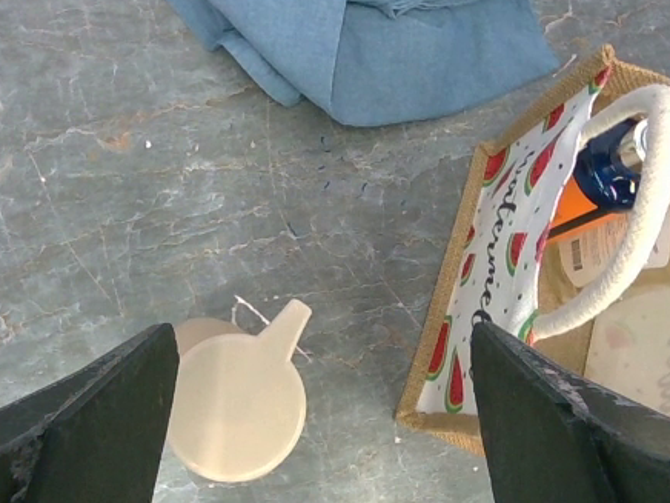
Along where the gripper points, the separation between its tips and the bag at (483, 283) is 14.0 centimetres.
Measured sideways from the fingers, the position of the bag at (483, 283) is 9.6 centimetres right.
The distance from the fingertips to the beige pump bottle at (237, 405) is 6.4 centimetres.
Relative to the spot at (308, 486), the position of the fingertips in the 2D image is higher.
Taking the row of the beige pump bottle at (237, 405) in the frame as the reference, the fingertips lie above it.
